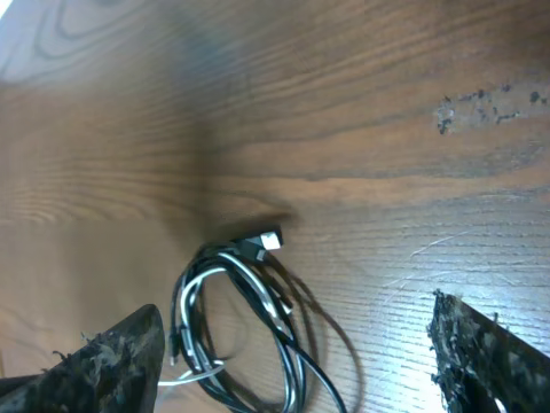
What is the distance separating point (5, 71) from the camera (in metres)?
0.647

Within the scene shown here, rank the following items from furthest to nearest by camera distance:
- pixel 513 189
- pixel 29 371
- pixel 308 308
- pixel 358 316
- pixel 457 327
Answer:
pixel 29 371 → pixel 308 308 → pixel 358 316 → pixel 513 189 → pixel 457 327

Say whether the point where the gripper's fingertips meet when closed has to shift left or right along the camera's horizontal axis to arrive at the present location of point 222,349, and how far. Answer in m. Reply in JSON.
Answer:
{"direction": "left", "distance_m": 0.048}

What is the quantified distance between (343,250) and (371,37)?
0.405ft

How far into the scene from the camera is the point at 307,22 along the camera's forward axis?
22.7 cm

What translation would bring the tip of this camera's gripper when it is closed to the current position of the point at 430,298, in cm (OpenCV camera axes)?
(8.0, 1.5, 10.0)

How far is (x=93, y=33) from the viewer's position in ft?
1.366

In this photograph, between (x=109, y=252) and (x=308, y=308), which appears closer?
(x=308, y=308)

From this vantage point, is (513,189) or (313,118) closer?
(513,189)

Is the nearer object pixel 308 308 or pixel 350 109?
pixel 350 109

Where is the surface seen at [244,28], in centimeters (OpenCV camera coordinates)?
(-2.1, -12.6, 26.3)

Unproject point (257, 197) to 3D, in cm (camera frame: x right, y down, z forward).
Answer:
(-1.3, -0.6, 27.3)

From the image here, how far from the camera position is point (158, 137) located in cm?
35.0

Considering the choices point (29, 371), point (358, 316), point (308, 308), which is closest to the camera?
point (358, 316)

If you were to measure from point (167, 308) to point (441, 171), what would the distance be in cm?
29.5

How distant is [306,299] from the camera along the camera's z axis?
252 millimetres

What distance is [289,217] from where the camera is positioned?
254mm

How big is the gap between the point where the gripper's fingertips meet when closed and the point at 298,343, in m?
0.178

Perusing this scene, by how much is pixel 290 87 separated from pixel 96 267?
371mm

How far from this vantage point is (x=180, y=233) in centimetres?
34.4

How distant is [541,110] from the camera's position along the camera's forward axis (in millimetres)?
153

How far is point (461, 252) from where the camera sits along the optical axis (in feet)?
0.596

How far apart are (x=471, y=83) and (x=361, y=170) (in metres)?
0.071

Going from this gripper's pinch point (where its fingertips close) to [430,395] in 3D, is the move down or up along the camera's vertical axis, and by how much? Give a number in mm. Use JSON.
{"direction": "down", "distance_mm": 69}

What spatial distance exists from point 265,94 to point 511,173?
15.9 cm

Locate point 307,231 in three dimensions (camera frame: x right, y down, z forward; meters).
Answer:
(0.022, 0.016, 0.245)

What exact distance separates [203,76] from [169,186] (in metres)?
0.107
